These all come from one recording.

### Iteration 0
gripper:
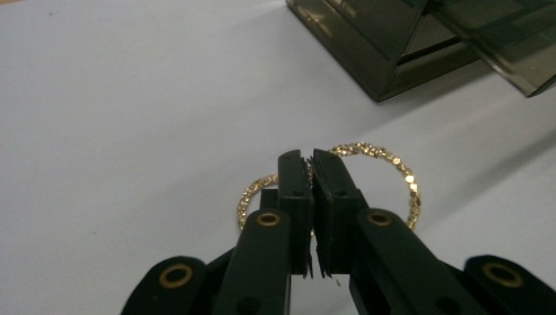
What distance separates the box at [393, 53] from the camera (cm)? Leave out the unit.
16.7
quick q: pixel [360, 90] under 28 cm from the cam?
yes
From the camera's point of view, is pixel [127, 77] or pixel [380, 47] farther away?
pixel [127, 77]
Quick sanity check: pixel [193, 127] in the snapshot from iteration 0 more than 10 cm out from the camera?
yes

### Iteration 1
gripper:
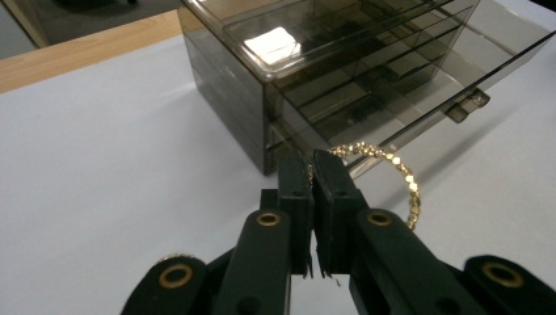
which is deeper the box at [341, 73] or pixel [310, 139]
box at [341, 73]

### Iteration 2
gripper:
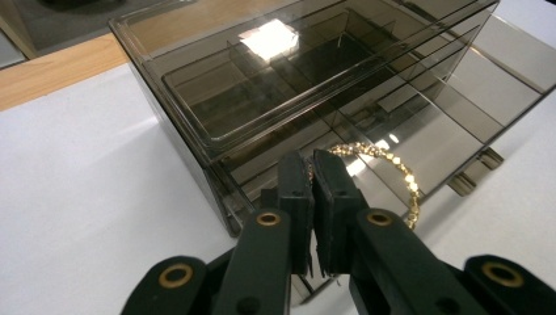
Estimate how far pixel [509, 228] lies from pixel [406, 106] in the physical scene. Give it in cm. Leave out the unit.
12.3
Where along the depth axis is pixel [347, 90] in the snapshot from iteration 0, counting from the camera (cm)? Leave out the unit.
20.9
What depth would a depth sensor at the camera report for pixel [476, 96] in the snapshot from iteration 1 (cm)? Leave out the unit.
18.8
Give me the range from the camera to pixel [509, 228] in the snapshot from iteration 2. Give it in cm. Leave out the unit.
21.9
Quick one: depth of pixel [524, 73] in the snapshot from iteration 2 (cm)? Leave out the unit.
20.6
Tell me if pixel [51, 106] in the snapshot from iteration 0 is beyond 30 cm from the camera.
no
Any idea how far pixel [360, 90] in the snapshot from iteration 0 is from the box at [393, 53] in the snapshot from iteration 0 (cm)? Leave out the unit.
4.5
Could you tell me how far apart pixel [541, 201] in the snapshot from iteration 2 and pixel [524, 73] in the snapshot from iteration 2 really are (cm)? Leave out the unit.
10.7
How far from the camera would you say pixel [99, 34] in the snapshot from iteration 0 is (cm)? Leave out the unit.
22.6
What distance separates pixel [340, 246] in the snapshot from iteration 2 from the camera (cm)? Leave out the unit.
7.9
